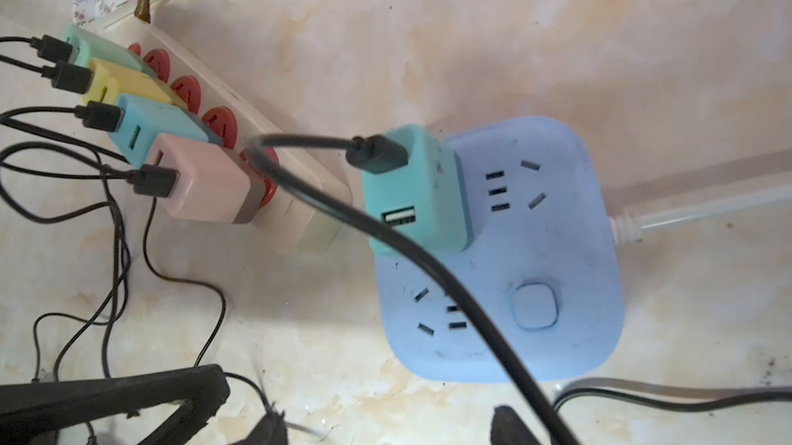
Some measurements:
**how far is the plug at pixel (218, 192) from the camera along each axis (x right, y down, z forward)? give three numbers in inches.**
(-3.3, -0.4, 7.5)

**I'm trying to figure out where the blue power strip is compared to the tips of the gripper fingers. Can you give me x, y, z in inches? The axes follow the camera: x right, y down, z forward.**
(2.3, -1.2, 2.2)

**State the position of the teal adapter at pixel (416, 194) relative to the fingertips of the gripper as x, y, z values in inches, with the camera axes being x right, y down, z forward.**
(0.3, -2.2, 1.3)

